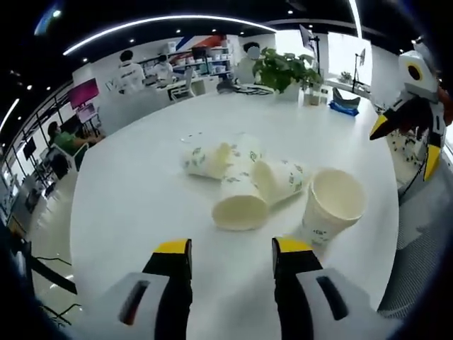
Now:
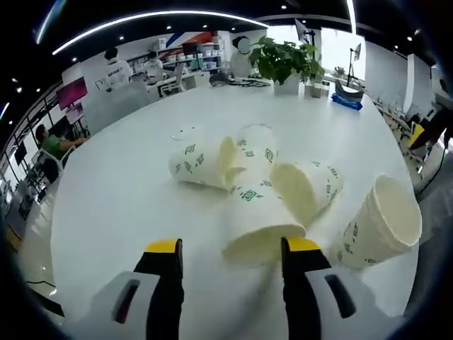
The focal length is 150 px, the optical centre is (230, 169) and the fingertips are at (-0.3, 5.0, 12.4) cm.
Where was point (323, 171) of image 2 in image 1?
[288, 167]
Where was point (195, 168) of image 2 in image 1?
[200, 164]
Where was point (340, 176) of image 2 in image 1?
[307, 171]
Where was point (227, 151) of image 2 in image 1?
[222, 152]
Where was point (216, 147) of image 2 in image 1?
[215, 150]
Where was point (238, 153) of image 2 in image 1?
[230, 154]
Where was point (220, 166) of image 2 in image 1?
[217, 163]
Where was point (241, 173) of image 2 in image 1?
[231, 167]
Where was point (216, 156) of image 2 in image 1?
[214, 156]
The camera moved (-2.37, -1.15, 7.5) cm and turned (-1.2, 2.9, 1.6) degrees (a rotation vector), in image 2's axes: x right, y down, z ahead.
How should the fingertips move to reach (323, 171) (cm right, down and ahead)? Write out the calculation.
Same point in image 1: (288, 167)
Lens distortion: too large to triangulate
Depth by eye ≈ 14.0 cm
Right of the camera ≈ 10.1 cm
Down from the camera ≈ 0.2 cm
Offset = (right, down, depth) - fingertips = (10.1, 0.2, 14.0) - (-0.3, 5.0, 12.4) = (10.4, -4.8, 1.6) cm
If I closed now, would that point be between the fingertips? no
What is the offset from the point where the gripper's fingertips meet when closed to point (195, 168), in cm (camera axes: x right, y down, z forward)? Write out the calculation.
Same point in image 1: (200, 164)
Lens distortion: small
With the camera's turn undone = (200, 164) rotated by (1.2, -2.9, -1.6) degrees = (192, 162)
Parallax in y = 162 - 168 = -6 px, too small to triangulate
Depth by eye ≈ 18.4 cm
Right of the camera = (x - centre x) · depth / focal length = (195 - 230) · 18.4 / 150 = -4.3 cm
Down from the camera = (y - centre y) · depth / focal length = (168 - 169) · 18.4 / 150 = -0.1 cm
Offset = (right, down, depth) - fingertips = (-4.3, -0.1, 18.4) - (-0.3, 5.0, 12.4) = (-4.0, -5.1, 6.0) cm
If I closed now, would that point be between the fingertips? no
